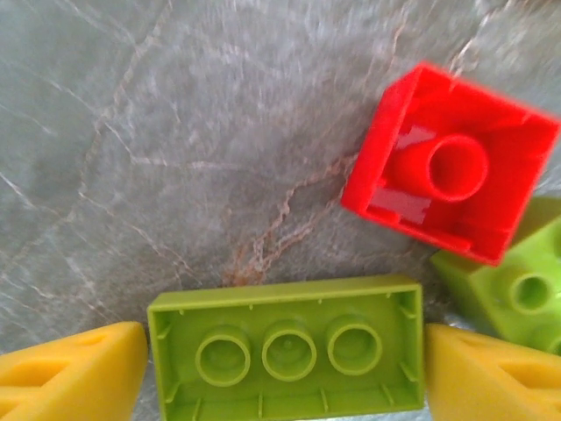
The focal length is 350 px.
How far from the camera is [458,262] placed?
81mm

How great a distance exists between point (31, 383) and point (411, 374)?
0.085 m

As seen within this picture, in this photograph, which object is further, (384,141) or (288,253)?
(288,253)

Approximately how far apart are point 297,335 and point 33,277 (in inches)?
2.83

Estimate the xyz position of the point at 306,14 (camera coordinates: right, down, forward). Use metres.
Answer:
(0.008, -0.050, 0.086)

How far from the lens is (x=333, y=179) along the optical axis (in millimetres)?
91

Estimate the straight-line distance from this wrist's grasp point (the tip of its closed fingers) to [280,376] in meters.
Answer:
0.012

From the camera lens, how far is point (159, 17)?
8.5 cm

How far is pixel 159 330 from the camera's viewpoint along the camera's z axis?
3.21 inches

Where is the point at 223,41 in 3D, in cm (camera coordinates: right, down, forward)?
(-1.3, -4.3, 8.6)

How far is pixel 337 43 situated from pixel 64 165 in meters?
0.077

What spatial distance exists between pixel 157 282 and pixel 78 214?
1.08 inches

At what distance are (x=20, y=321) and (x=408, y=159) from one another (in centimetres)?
10.8

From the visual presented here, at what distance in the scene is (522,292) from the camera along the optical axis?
0.246ft

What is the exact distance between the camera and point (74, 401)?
0.061m

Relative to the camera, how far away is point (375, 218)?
0.222 ft

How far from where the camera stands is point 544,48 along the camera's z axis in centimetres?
8.8

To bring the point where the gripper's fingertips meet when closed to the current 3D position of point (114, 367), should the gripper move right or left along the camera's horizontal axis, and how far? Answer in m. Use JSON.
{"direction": "left", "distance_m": 0.037}

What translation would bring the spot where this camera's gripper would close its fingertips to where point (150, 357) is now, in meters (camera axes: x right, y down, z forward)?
(-0.036, 0.006, 0.001)

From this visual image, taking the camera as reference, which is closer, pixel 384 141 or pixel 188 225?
pixel 384 141

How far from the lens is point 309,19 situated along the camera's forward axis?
0.086 meters

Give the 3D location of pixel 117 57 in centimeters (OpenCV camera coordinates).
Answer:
(-4.0, -3.9, 8.6)
